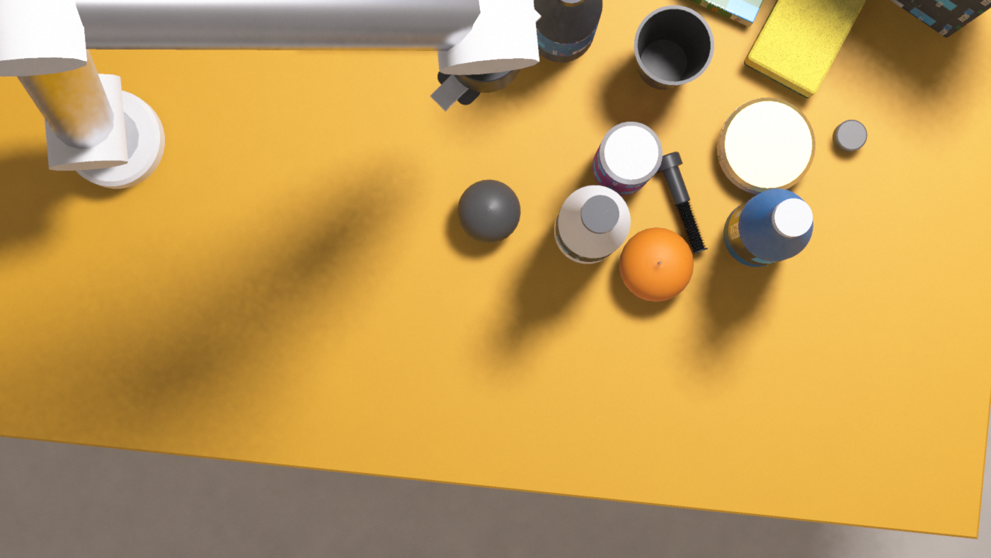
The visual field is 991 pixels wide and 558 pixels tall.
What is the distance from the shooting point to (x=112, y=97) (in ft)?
5.562

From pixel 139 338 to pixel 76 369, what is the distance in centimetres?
6.4

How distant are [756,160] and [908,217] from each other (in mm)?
154

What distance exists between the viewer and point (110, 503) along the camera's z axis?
8.579ft

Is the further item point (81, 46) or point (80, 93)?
point (80, 93)

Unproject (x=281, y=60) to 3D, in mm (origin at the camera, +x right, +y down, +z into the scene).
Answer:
(-194, -198, 1865)

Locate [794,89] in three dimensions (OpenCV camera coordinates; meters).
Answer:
(0.269, -0.170, 1.853)

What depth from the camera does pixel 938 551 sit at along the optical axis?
2.613 m

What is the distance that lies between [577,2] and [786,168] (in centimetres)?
29.6

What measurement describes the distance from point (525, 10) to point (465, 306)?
0.559 meters

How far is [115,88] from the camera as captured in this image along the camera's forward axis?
169.9 centimetres

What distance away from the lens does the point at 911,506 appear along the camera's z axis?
6.073 ft

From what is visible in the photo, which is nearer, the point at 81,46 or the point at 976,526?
the point at 81,46

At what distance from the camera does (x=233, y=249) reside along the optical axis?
185.9 cm

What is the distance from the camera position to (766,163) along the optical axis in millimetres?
1827

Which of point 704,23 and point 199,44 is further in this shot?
point 704,23

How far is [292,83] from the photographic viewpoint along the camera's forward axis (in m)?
1.864
